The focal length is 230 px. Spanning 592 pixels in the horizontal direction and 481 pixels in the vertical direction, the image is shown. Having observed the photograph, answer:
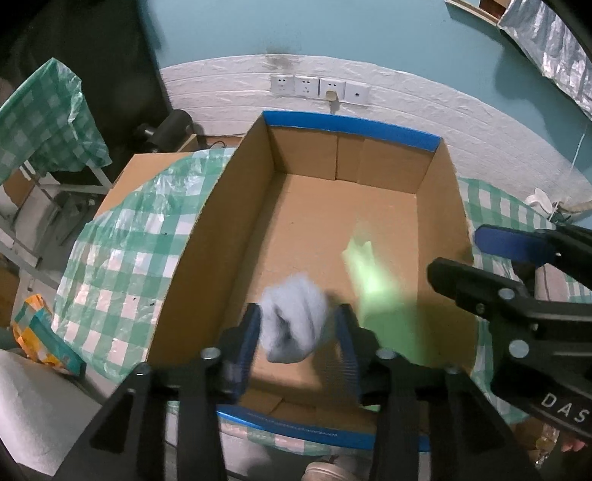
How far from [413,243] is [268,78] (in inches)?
29.37

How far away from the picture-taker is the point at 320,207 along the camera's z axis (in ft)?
1.05

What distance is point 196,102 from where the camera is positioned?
0.81m

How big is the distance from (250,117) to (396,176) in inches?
30.04

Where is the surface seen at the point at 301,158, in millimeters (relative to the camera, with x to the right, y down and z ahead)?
(8, -117, 317)

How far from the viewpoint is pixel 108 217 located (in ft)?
1.02

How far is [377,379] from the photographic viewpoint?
2.67 inches

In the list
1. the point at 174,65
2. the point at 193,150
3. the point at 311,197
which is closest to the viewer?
the point at 311,197

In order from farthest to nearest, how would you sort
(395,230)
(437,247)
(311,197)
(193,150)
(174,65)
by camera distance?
(193,150) → (174,65) → (311,197) → (395,230) → (437,247)

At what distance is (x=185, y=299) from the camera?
0.18 m

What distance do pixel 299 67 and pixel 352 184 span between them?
0.57m

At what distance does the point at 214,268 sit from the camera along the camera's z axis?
22.5 centimetres

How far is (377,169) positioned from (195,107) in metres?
0.91

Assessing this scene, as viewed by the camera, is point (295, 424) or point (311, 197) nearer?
point (295, 424)

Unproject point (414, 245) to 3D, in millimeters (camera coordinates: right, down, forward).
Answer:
(157, 5, 280)

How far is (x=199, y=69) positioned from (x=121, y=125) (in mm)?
364

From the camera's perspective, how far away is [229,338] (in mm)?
89

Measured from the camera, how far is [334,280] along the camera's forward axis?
26.9 cm

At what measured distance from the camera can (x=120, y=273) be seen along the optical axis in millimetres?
287

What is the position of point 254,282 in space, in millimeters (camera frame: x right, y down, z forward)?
(-49, 50, 272)

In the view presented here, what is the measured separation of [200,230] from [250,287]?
104 millimetres

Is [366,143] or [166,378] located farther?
[366,143]

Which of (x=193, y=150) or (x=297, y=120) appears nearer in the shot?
(x=297, y=120)
